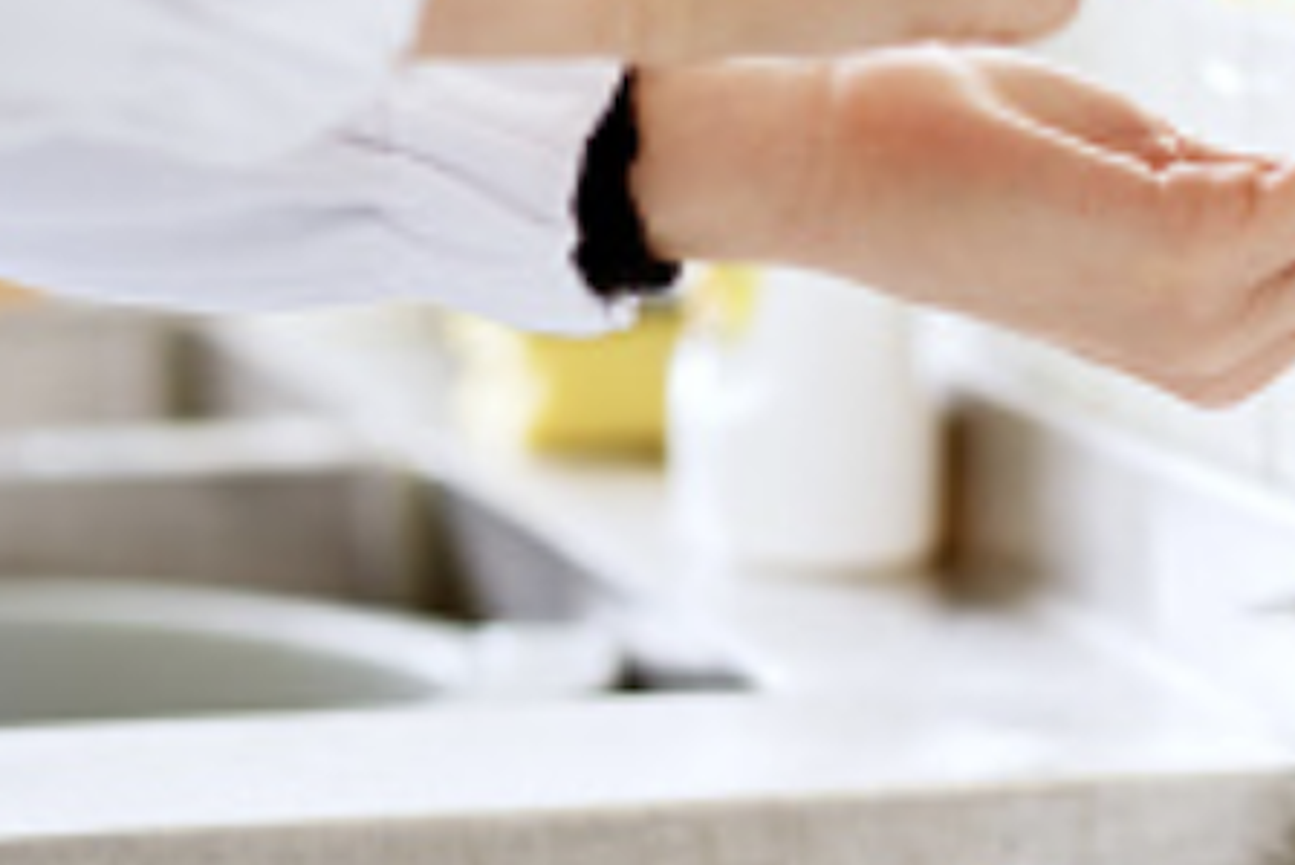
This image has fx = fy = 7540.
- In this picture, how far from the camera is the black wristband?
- 1.46 metres
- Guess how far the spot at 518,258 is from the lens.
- 1.45 metres
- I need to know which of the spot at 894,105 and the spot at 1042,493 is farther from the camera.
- The spot at 1042,493
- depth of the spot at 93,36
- 1.17 metres
